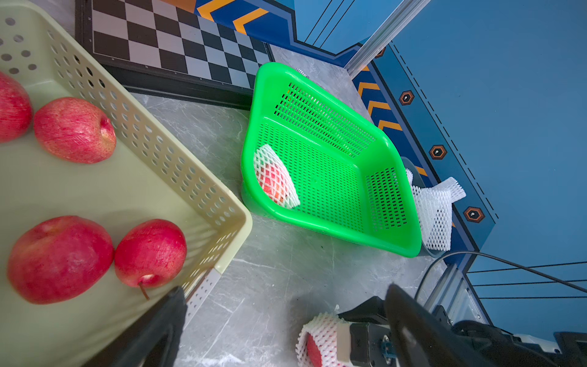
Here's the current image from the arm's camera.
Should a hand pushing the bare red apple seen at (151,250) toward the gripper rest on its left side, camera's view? yes
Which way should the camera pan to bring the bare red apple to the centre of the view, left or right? left
